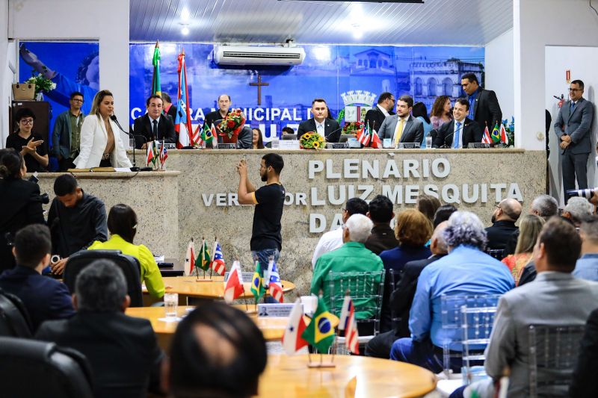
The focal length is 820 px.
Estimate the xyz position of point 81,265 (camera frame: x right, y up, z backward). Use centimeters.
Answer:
(-123, -38, -461)

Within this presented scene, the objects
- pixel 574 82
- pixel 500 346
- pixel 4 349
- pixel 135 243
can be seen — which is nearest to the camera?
pixel 4 349

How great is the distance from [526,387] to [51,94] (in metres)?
12.3

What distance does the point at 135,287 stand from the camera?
15.6 ft

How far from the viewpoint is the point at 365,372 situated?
10.5 ft

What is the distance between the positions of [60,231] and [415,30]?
414 inches

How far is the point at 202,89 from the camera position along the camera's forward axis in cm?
1609

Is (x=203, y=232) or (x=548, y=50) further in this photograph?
(x=548, y=50)

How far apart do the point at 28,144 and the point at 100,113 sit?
2.54ft

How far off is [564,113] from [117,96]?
22.7ft

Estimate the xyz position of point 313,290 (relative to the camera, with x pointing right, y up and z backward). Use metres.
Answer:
(0.09, -0.58, -5.15)

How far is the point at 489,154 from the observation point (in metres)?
10.3

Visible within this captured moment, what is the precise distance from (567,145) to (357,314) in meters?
8.16

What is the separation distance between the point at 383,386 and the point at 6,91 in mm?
8765

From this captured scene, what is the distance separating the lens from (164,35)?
50.5 feet

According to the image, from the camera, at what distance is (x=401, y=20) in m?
14.5

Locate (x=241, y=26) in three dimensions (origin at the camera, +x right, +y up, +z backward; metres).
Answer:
(-1.04, 3.14, -14.83)

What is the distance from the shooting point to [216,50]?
16.0 meters

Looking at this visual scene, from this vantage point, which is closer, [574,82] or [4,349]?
[4,349]

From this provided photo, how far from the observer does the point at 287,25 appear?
14852 millimetres

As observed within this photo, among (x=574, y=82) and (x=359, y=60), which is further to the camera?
(x=359, y=60)

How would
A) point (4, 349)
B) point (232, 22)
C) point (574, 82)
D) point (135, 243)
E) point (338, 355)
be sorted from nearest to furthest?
point (4, 349)
point (338, 355)
point (135, 243)
point (574, 82)
point (232, 22)

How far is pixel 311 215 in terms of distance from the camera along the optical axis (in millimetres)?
9898
